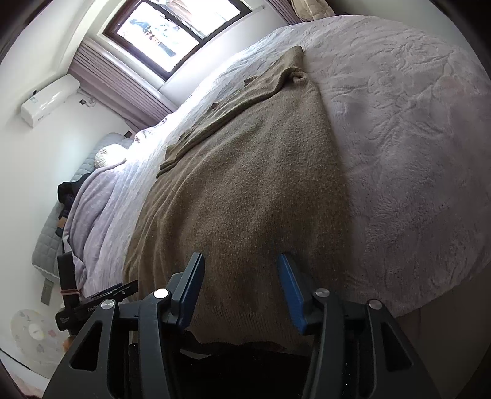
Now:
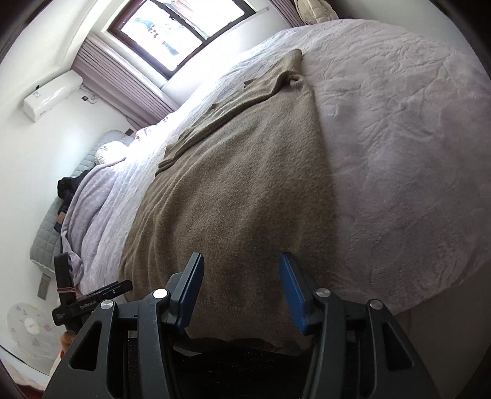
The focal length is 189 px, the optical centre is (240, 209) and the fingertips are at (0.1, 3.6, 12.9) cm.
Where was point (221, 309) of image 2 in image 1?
[232, 315]
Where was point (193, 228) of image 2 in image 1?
[200, 232]
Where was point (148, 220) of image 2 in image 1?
[152, 224]
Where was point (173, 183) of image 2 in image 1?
[176, 185]
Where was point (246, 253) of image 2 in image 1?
[258, 257]
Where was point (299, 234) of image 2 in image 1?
[314, 236]
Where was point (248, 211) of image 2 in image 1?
[259, 213]
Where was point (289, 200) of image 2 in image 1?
[303, 202]
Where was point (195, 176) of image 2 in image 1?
[199, 178]
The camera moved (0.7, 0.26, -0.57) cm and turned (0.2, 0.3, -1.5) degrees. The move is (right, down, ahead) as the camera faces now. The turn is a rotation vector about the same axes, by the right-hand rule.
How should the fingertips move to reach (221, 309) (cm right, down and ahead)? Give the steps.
In image 1: (232, 315)
Lens distortion: too large to triangulate
Depth: about 14.9 cm
Right of the camera: about -1.7 cm
Down from the camera: about 8.9 cm
From the fingertips = (right, down, depth) - fingertips = (-1.7, 8.9, 14.9) - (0.1, 3.6, 12.9) = (-1.8, 5.3, 2.0) cm
Between the fingers? no
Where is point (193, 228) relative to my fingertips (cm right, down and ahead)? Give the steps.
In image 1: (200, 232)
Lens distortion: small
With the camera's turn undone = (200, 232) rotated by (-0.2, -0.3, 1.5) degrees = (198, 232)
Disparity in x = 198 - 193 = 5 px, too small to triangulate
Depth: about 18.2 cm
Right of the camera: about -4.7 cm
Down from the camera: about 1.9 cm
From the fingertips = (right, down, depth) - fingertips = (-4.7, 1.9, 18.2) - (0.1, 3.6, 12.9) = (-4.8, -1.7, 5.3) cm
Between the fingers? no
